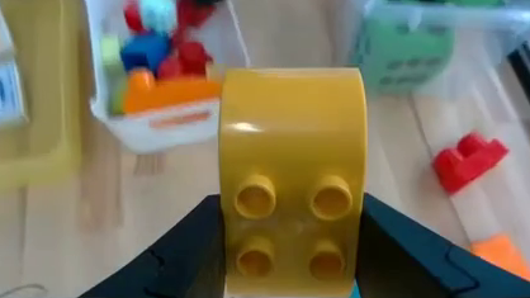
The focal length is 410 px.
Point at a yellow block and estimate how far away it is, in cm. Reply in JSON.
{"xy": [293, 195], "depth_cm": 9.1}
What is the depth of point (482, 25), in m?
0.326
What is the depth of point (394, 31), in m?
0.357
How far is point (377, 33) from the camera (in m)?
0.362
